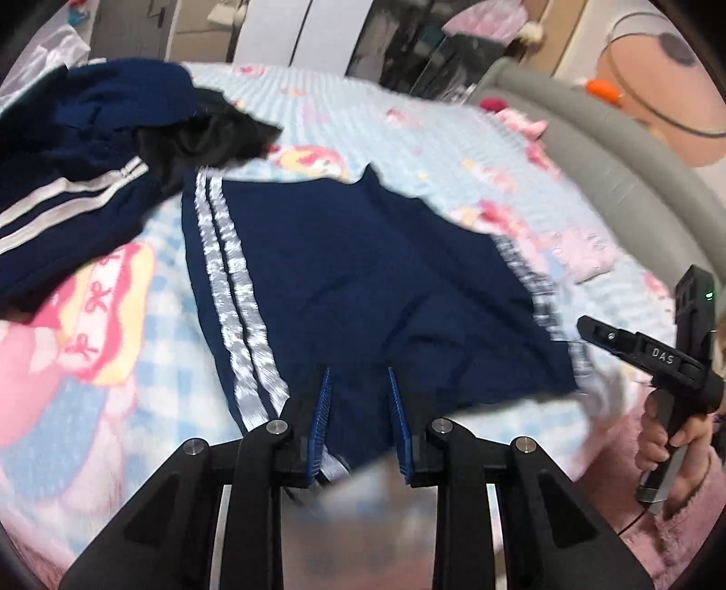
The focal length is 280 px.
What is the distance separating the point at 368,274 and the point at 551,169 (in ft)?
2.903

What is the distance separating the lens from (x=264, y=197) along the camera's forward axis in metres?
0.237

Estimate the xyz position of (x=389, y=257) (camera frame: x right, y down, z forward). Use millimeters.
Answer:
(27, -36, 222)

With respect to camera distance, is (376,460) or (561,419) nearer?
(376,460)

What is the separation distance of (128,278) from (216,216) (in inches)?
3.61

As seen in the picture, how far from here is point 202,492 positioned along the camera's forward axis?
51 mm

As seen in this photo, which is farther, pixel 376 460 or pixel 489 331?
pixel 489 331

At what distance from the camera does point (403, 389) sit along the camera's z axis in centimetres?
10.0

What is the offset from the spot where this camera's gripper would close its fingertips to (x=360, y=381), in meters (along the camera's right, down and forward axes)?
(0.003, 0.007, 0.014)

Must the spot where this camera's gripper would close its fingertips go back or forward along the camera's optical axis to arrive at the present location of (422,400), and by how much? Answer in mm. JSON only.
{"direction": "back", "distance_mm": 38}

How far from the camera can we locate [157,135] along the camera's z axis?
210mm

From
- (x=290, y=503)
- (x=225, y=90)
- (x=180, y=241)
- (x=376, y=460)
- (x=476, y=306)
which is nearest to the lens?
(x=290, y=503)

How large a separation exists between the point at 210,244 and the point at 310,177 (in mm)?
170

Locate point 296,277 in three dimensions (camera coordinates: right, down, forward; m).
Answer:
(-0.039, -0.016, 0.182)

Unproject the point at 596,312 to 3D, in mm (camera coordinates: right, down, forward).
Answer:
(382, 18, 322)

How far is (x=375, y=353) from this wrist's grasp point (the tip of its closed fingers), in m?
0.032

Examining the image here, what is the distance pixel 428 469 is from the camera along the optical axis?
6.4 cm

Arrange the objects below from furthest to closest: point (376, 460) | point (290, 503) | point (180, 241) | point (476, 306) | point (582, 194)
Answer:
point (582, 194)
point (476, 306)
point (180, 241)
point (376, 460)
point (290, 503)

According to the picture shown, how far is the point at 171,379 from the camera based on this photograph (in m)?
0.119

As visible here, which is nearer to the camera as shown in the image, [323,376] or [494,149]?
[323,376]

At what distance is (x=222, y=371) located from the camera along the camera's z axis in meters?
0.128

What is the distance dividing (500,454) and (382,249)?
0.183 m

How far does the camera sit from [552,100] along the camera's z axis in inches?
30.40

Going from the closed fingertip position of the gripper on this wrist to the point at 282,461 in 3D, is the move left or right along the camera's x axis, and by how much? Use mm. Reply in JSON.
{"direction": "left", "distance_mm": 20}

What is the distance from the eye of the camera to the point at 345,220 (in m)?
0.240

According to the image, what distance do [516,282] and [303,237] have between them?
0.215 m

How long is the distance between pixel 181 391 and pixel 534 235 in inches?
20.96
